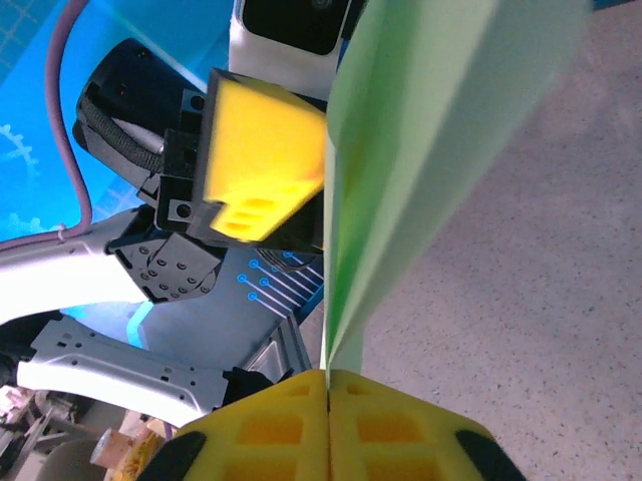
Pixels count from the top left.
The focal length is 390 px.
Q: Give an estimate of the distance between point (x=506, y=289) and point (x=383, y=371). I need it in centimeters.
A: ~17.9 cm
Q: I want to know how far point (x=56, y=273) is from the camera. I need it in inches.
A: About 11.4 in.
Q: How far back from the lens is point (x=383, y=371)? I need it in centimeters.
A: Approximately 49.3 cm.
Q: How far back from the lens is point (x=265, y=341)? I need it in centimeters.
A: 80.4 cm or so.
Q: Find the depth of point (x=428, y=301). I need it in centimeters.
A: About 50.5 cm.
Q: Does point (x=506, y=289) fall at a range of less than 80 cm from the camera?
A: Yes
